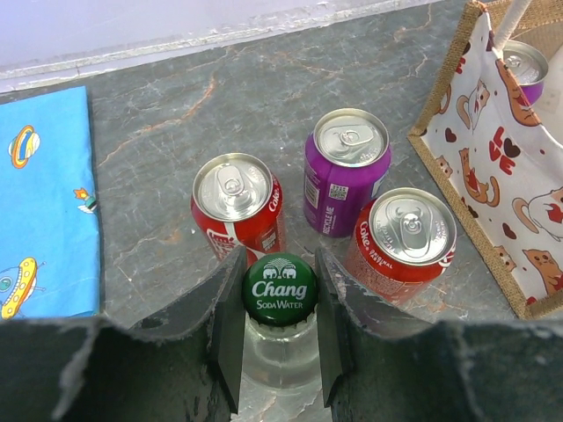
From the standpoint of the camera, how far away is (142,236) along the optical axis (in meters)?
0.339

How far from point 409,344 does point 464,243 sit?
334 millimetres

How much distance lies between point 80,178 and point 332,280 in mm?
344

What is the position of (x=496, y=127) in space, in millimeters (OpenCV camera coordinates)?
(153, -61, 248)

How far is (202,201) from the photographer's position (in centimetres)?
22.8

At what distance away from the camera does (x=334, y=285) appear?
0.100 metres

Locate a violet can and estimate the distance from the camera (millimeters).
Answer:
(346, 167), 238 millimeters

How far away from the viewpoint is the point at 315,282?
0.338 feet

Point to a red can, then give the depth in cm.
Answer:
(236, 204), 22.5 cm

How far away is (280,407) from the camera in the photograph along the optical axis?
0.875ft

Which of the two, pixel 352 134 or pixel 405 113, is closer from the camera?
pixel 352 134

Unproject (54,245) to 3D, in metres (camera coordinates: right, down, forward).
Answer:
(-0.223, 0.034, 0.326)

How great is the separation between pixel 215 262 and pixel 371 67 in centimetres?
31.7

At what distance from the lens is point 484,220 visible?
31.3 cm

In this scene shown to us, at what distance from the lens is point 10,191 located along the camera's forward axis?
353 mm

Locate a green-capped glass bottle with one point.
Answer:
(280, 360)

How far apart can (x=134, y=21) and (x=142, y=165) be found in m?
0.193

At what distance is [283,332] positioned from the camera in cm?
11.7

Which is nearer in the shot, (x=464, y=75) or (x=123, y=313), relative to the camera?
(x=464, y=75)

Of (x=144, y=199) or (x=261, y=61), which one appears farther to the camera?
(x=261, y=61)
